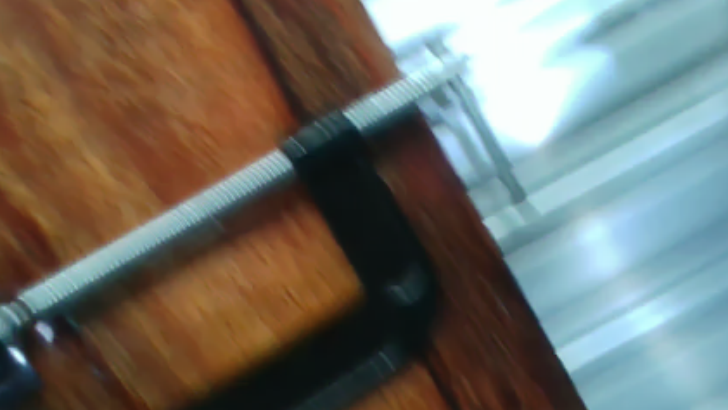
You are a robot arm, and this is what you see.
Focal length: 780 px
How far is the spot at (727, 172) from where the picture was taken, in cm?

44.9 centimetres

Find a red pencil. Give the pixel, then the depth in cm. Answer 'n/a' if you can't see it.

n/a

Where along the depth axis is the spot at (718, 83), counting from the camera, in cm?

44.9 centimetres

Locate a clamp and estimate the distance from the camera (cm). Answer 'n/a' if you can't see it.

(350, 230), 41.9 centimetres

